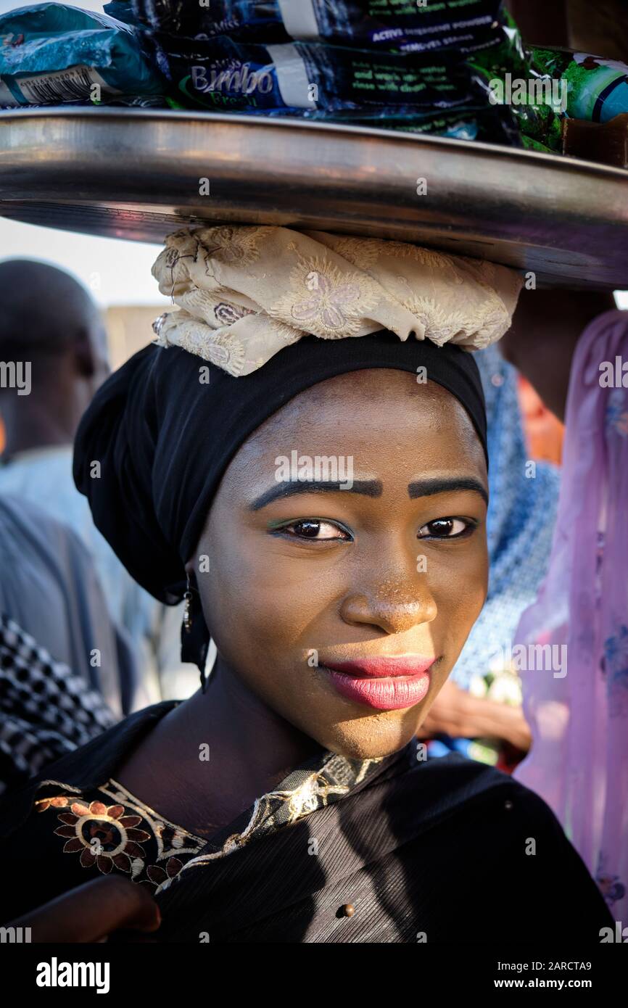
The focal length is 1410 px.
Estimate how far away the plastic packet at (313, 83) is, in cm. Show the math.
Opposite edges: (163, 76), (510, 113)
Real size ≈ 12.3 cm
Apparent size = √((510 - 163)² + (113 - 76)²) = 349 px
Distance = focal length × real size / apparent size = 1410 × 12.3 / 349 = 49.7 cm
